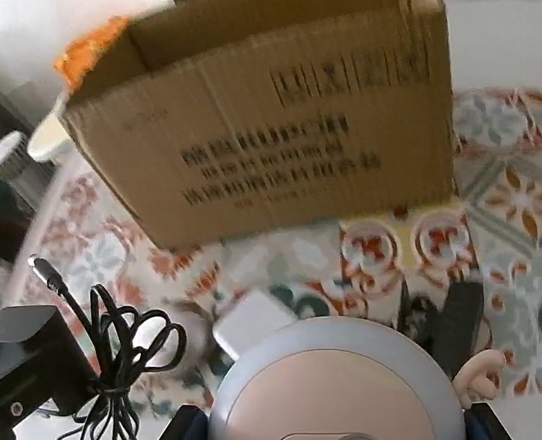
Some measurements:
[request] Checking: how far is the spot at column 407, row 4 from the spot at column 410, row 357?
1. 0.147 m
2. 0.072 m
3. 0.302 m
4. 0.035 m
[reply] 3. 0.302 m
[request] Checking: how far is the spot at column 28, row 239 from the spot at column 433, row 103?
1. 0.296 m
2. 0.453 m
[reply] 2. 0.453 m
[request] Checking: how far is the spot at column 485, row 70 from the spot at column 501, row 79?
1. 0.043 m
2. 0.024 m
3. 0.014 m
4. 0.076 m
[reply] 2. 0.024 m
